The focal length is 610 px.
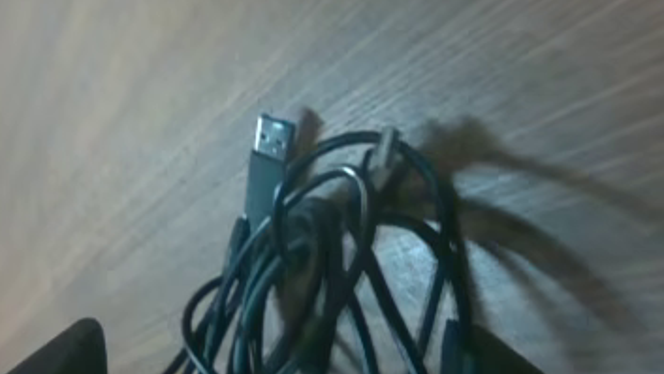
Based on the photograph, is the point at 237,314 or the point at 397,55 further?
the point at 237,314

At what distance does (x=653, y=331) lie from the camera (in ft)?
0.413

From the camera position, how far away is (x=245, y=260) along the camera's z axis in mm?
208

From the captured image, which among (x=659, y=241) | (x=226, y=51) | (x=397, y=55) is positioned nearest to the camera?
(x=659, y=241)

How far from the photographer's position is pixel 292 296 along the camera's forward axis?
0.679ft

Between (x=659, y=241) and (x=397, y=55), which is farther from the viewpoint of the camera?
(x=397, y=55)

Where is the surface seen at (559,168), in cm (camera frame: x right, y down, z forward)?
(4.9, -0.4, 13.6)

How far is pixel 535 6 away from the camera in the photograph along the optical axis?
0.136 m

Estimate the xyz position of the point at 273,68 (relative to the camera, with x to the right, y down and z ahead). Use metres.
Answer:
(-0.021, -0.041, 0.210)

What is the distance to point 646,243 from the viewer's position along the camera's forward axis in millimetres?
125

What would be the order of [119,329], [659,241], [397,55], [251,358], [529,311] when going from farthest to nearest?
[119,329]
[251,358]
[397,55]
[529,311]
[659,241]

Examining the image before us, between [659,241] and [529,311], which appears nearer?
[659,241]

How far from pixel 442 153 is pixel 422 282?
1.40 inches

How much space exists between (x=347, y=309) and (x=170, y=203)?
12.3cm

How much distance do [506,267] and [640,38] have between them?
0.191 feet

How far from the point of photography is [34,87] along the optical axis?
435 millimetres

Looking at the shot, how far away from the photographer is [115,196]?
327 millimetres

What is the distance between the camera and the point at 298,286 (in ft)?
0.667

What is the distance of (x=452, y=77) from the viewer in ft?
0.506

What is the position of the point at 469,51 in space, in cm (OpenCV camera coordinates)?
(3.3, -3.3, 15.0)

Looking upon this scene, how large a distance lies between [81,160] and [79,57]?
2.50 inches

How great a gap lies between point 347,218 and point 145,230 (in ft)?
0.489

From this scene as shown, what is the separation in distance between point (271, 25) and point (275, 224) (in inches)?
2.73
